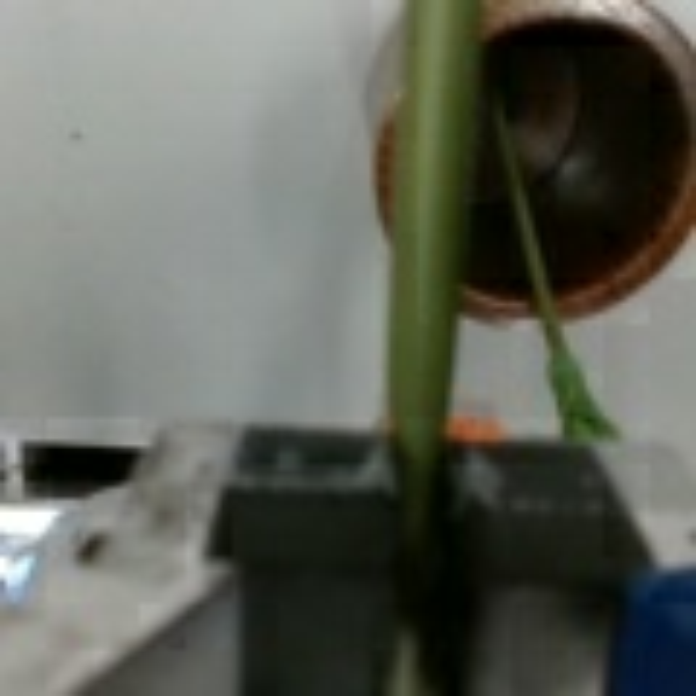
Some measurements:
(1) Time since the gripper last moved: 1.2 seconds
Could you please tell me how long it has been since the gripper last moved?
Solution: 1.2 seconds
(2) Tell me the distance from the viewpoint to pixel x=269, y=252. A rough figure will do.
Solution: 389 mm
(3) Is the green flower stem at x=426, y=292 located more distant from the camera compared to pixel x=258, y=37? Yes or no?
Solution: no
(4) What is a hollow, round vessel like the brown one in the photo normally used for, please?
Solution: Holding things
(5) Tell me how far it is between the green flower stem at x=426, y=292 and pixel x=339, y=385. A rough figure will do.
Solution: 349 mm
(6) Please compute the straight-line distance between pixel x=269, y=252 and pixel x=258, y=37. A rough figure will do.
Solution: 88 mm
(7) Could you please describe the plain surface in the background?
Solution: A pale grey surface
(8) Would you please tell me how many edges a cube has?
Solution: 12 edges
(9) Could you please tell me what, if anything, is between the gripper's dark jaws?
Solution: A thick green stem is between the gripper's jaws.
